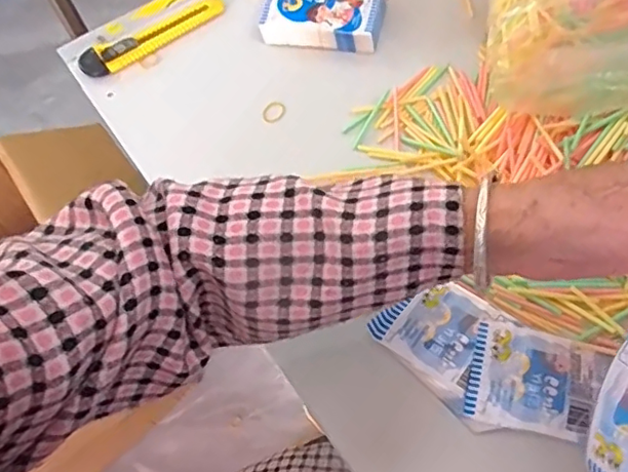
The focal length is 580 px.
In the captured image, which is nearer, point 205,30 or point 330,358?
point 330,358

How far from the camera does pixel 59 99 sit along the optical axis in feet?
5.13

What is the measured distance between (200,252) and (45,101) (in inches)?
56.39

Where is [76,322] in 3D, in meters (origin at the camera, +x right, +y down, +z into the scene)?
(-0.101, 0.038, 0.261)

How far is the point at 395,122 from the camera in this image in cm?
49.8

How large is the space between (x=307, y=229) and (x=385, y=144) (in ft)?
0.69

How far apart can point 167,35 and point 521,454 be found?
49.1 cm

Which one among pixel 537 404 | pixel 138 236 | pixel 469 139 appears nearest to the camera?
pixel 138 236

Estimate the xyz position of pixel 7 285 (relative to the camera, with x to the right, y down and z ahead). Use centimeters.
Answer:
(-12.4, 2.1, 25.2)

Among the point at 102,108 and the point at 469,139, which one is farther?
the point at 102,108

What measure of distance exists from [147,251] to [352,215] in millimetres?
104

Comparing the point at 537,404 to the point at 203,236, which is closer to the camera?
the point at 203,236

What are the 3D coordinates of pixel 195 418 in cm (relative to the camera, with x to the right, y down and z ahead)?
(-21.0, 32.7, 105.0)

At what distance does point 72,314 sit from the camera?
0.854 feet

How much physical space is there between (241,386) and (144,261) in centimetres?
81.3

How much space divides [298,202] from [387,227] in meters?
0.05

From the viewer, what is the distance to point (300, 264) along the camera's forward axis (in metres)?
0.31

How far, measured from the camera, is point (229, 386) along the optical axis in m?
1.07

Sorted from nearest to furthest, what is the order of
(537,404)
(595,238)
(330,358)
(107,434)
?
(595,238) < (537,404) < (330,358) < (107,434)

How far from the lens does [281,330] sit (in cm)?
33.0

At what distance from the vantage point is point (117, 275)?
291mm

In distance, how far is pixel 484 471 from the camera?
376 mm

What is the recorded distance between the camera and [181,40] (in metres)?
0.59
